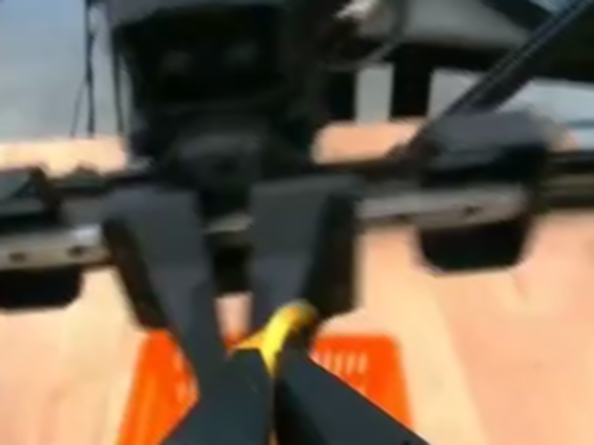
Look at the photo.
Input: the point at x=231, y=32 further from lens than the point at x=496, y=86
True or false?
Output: False.
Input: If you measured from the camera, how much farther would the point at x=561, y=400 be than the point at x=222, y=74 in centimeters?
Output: 24.9
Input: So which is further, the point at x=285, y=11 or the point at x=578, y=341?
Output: point at x=578, y=341
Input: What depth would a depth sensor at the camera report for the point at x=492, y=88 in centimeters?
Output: 55.6
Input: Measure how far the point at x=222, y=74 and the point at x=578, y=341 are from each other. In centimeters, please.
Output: 38.1
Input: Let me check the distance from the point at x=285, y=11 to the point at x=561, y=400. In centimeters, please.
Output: 35.6
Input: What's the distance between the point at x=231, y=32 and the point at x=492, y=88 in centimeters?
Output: 41.6
